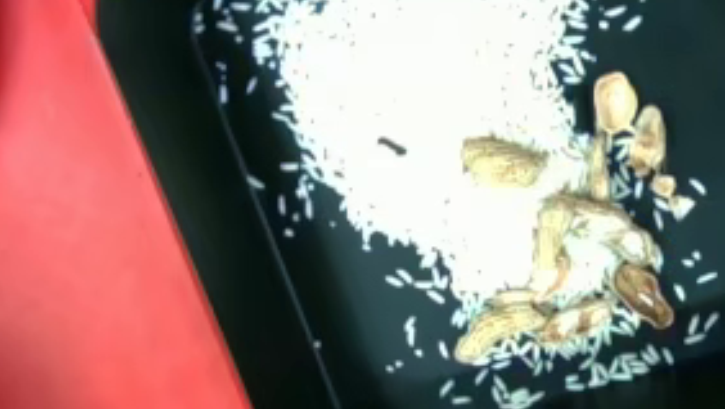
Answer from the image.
Is the point at column 487, row 1 less than 21 inches from the camera?
=> yes
Find the depth of the point at column 397, row 232. Give it in inches. A rough figure will do.
=> 11 inches
Along the viewing direction, how far away is the point at column 284, row 225 in inches? A rough figure will do.
=> 11 inches
How far are the point at column 397, row 232 and the point at column 147, row 91 from each other in inches? A rough figure will do.
=> 3 inches
